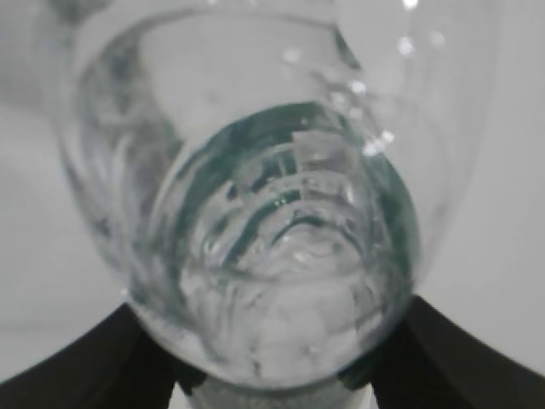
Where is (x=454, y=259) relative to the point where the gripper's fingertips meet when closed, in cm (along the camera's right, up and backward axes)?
(16.1, -3.7, -25.2)

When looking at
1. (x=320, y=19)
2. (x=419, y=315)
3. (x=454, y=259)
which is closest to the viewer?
(x=419, y=315)

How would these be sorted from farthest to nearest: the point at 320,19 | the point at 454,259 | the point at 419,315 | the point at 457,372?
the point at 454,259 → the point at 320,19 → the point at 419,315 → the point at 457,372

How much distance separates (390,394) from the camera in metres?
0.093

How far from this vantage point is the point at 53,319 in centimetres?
22.3

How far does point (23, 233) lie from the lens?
0.213 m

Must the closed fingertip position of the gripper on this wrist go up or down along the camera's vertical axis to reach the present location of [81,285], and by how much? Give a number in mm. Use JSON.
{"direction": "down", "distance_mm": 28}

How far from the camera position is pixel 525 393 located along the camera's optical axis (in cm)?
6.1

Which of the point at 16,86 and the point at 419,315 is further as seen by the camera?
the point at 16,86

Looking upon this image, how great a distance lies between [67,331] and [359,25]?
267 millimetres

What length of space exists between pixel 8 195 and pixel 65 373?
173mm

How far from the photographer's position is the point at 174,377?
0.339ft

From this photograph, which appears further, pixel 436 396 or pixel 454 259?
pixel 454 259

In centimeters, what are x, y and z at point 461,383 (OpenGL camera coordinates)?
(2.9, -3.0, -6.5)

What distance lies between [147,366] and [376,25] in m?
0.281

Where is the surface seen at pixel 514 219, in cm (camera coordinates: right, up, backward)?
(21.8, -2.7, -38.2)

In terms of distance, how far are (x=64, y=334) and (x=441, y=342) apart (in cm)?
21.5

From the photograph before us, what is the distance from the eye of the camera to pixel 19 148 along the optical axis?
0.212m

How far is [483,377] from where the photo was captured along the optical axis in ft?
0.218

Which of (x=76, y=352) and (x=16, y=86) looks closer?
(x=76, y=352)

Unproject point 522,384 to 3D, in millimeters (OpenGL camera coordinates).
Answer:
(38, -30, -64)

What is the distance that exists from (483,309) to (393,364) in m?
0.358

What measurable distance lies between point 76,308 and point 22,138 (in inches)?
3.74

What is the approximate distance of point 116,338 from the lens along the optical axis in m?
0.079

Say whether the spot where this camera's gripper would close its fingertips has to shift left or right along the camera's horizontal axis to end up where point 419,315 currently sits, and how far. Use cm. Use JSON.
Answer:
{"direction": "right", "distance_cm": 3.2}

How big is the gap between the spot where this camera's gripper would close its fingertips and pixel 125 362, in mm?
56

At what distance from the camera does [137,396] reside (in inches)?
3.02
